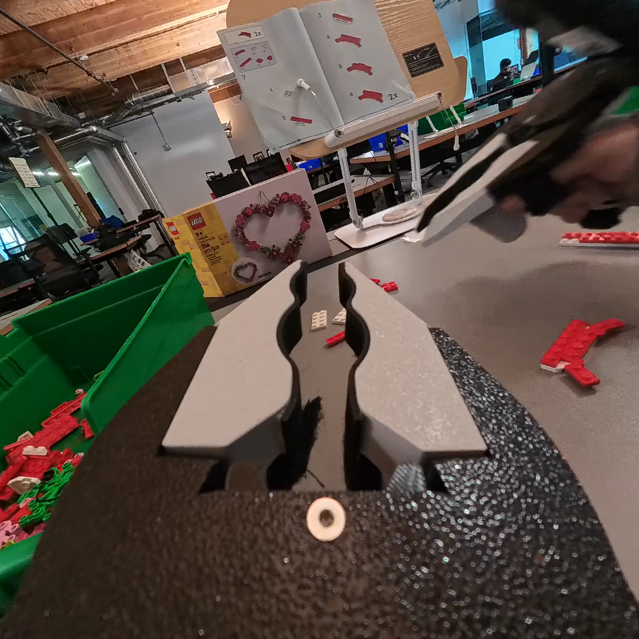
which nearer the surface at (586, 24) or the surface at (16, 117): the surface at (586, 24)
camera depth of the surface at (433, 99): 467 millimetres
straight-line distance the surface at (557, 530) to the surface at (352, 446): 151 millimetres
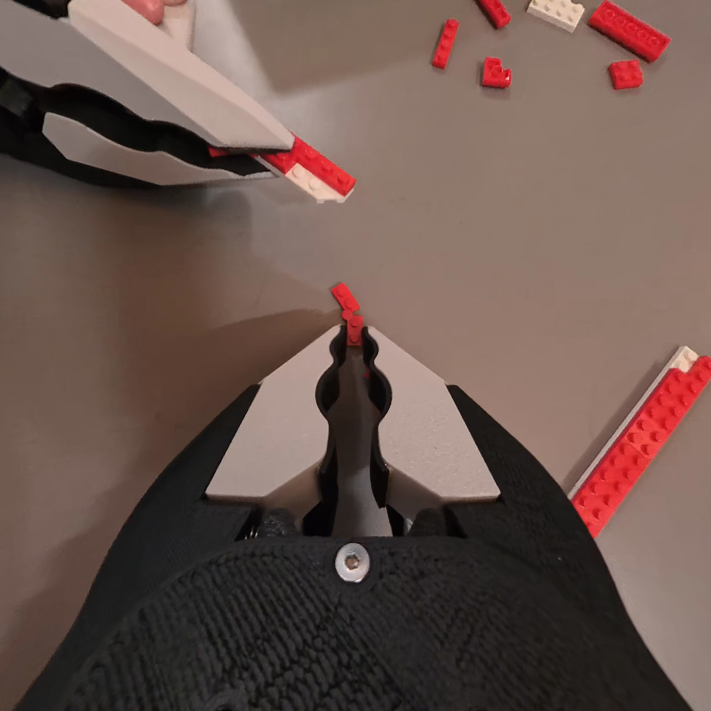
which nearer the surface at (194, 323) or the surface at (500, 122): the surface at (194, 323)
camera depth of the surface at (196, 215): 163 millimetres
straight-line distance the surface at (196, 215) to the surface at (194, 323): 61 millimetres
